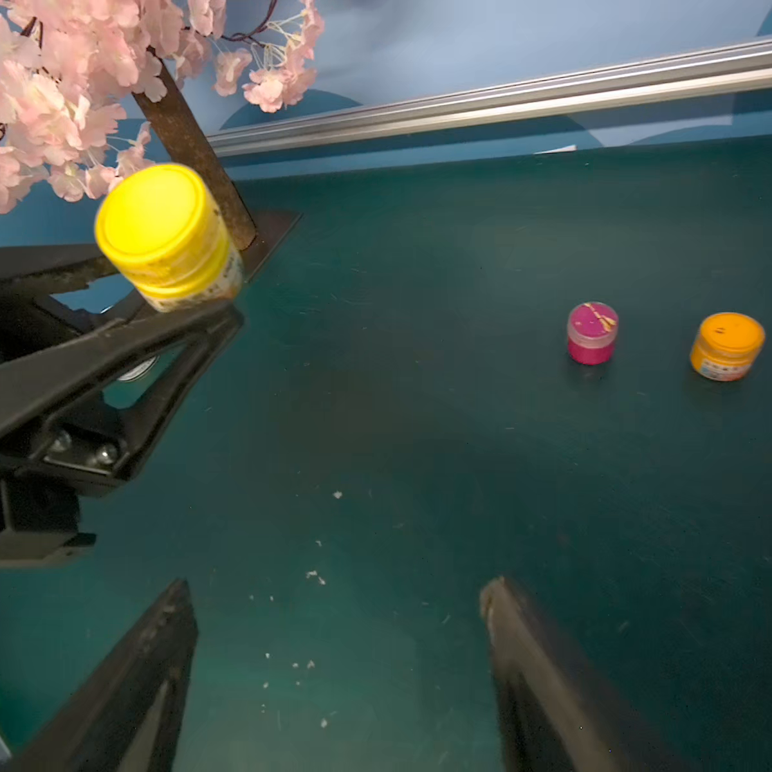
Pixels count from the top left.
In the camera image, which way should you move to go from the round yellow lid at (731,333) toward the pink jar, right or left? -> left
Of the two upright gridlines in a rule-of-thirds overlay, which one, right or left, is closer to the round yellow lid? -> right
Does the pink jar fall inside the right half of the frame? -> yes
